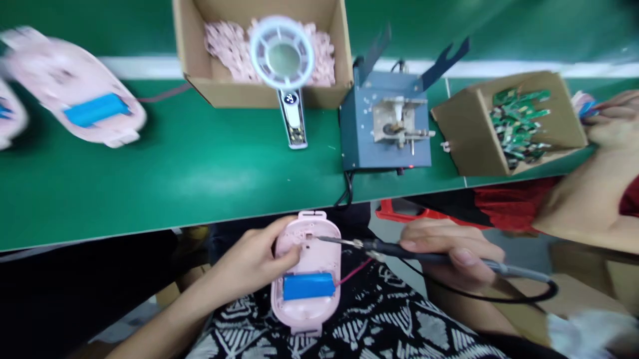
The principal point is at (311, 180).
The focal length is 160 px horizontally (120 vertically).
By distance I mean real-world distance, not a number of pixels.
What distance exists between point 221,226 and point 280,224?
261 millimetres

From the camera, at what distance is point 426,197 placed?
651 millimetres

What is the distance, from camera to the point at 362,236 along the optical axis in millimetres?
448

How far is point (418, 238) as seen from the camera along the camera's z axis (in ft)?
0.547

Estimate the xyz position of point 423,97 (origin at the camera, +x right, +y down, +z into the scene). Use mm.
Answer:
(164, -162, 229)

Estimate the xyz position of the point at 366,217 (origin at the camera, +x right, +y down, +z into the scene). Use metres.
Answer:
(0.152, 0.139, 0.435)

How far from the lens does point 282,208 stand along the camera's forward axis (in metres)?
0.268

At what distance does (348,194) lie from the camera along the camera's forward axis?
0.277 meters

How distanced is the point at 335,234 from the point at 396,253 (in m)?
0.084

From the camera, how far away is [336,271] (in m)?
0.230

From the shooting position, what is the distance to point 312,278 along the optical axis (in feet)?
0.708

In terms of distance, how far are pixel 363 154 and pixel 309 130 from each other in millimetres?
112

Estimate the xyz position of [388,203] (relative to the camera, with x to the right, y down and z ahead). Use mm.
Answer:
(483, 193, 986)

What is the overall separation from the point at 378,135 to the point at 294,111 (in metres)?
0.119

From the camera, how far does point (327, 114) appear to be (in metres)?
0.274

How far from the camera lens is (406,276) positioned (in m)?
0.268
